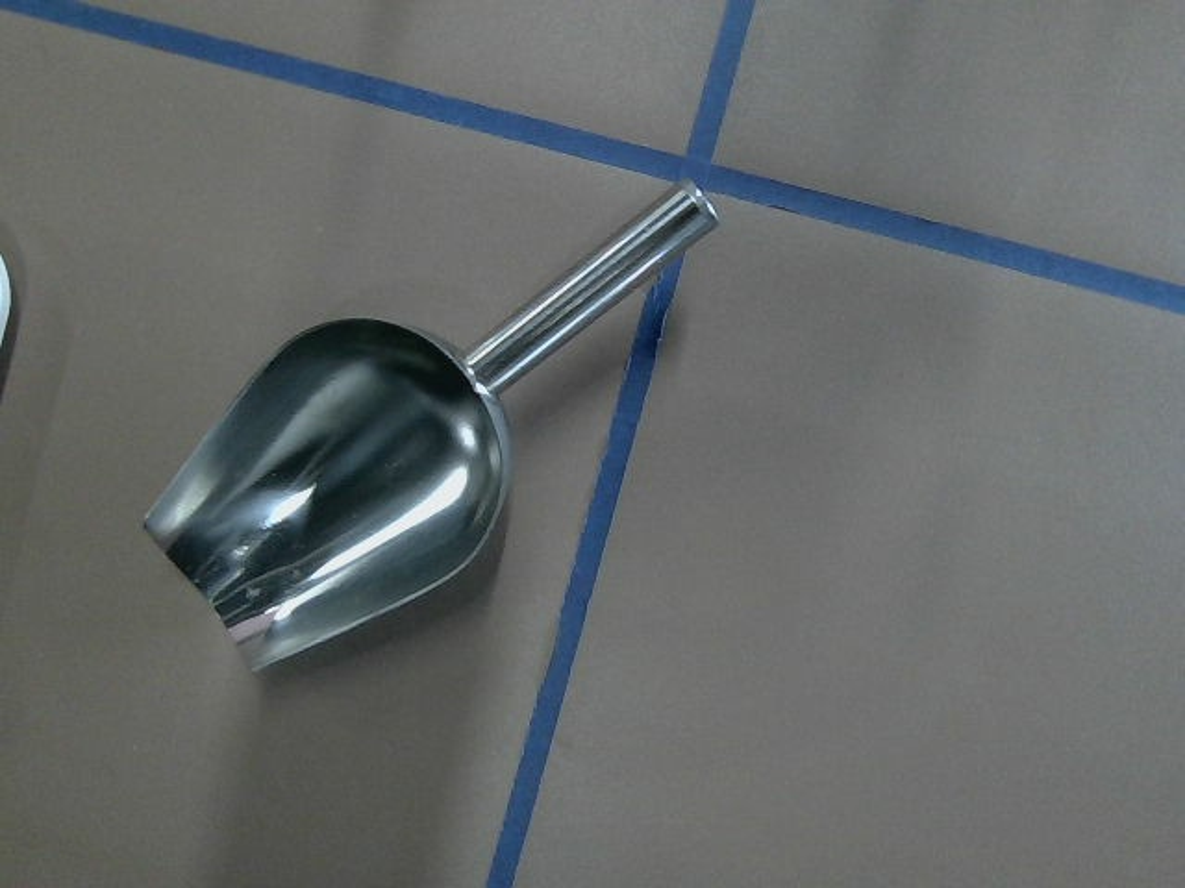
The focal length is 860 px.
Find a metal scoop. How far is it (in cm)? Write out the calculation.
Position in the image: (347, 485)
Opposite edges: (200, 590), (707, 201)
Size in the image = √((707 - 200)² + (590 - 201)²) = 639 px
True size ≈ 23.0 cm
Depth = focal length · true size / size in the image = 860 · 23.0 / 639 = 31.0 cm
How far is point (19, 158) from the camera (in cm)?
33.1
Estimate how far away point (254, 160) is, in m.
0.328
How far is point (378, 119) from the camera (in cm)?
32.6
